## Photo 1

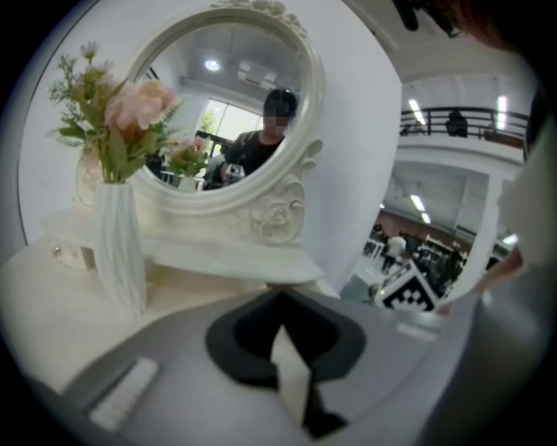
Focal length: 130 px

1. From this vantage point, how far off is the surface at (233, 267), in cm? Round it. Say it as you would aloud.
twenty-four centimetres
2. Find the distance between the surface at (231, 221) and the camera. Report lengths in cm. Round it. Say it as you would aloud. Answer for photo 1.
thirty-one centimetres
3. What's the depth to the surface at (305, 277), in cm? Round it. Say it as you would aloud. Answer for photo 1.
twenty-eight centimetres
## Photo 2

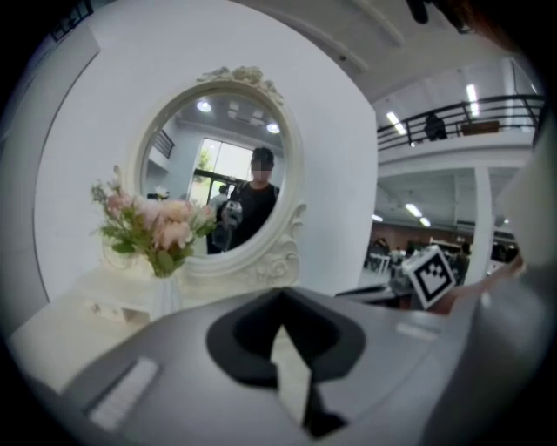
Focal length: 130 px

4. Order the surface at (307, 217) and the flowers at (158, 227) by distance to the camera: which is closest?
the flowers at (158, 227)
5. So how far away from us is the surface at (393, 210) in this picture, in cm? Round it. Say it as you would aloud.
three hundred sixty-eight centimetres
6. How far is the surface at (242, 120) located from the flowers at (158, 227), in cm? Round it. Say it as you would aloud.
forty-three centimetres
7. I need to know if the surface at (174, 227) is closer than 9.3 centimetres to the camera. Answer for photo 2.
no
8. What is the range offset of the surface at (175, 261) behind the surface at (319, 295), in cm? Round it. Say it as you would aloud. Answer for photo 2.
nine centimetres
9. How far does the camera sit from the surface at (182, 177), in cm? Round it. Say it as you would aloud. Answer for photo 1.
thirty-five centimetres
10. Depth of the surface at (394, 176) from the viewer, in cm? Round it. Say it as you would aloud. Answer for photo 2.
two hundred one centimetres
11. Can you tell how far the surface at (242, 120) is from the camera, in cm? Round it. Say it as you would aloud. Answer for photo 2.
thirty-eight centimetres
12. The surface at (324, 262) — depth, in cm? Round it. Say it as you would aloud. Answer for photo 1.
fifty-four centimetres
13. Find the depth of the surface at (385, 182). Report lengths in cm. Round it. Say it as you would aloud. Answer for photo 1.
fifty-five centimetres
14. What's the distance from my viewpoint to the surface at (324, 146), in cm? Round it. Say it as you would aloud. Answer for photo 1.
thirty-seven centimetres
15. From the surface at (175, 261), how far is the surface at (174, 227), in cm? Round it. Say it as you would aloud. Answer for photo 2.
six centimetres
